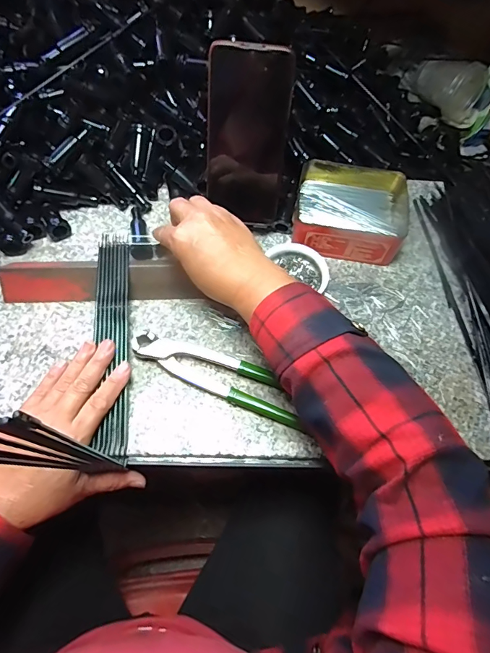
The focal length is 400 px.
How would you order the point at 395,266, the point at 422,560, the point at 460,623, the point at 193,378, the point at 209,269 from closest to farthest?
the point at 460,623, the point at 422,560, the point at 209,269, the point at 193,378, the point at 395,266

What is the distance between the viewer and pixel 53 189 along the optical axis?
1.491ft

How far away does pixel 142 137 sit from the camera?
44.7 cm

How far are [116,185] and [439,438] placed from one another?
16.49 inches

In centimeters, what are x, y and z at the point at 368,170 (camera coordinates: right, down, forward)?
(14.4, -18.3, 47.4)

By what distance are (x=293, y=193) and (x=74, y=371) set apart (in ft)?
1.00

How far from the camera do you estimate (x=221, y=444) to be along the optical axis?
364 mm

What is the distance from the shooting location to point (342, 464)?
28.7cm

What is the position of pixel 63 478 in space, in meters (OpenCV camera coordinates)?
(-0.146, 0.122, 0.326)

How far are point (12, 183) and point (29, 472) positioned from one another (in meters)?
0.30

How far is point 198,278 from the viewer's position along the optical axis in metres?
0.36

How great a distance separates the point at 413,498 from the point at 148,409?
0.772 ft

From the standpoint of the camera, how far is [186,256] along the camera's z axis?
1.164 ft

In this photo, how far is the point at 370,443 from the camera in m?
0.26

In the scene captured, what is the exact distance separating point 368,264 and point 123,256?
270 millimetres

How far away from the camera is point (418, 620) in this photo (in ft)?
0.65

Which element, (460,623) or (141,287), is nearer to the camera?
(460,623)

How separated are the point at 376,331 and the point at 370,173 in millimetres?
192

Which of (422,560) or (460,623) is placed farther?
(422,560)

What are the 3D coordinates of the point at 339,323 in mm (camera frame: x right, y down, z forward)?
(71, -2, 307)

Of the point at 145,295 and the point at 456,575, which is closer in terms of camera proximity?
the point at 456,575

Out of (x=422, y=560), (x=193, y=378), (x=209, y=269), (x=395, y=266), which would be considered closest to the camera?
(x=422, y=560)

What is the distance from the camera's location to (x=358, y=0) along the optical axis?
1.775 ft
